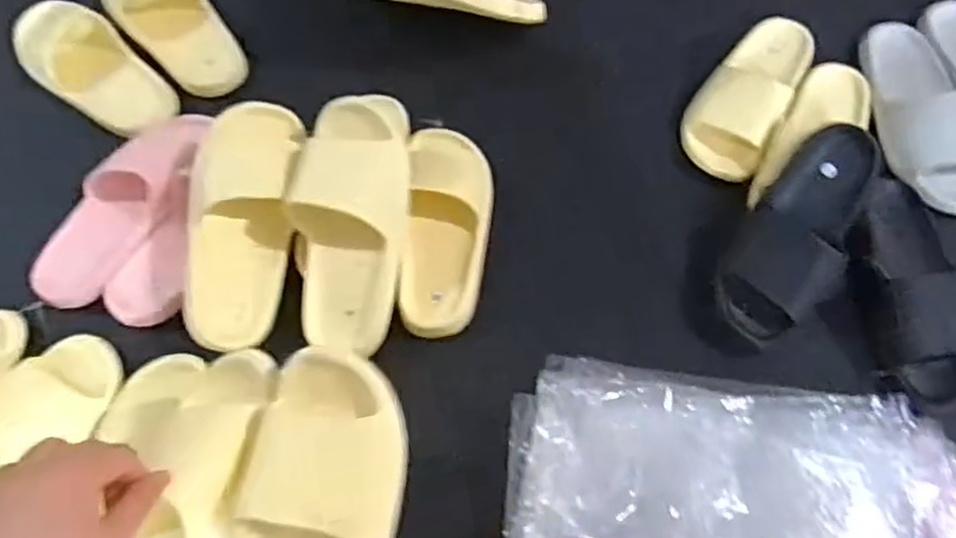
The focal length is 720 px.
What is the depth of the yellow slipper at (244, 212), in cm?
74.8
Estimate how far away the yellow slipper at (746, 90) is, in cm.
86.2
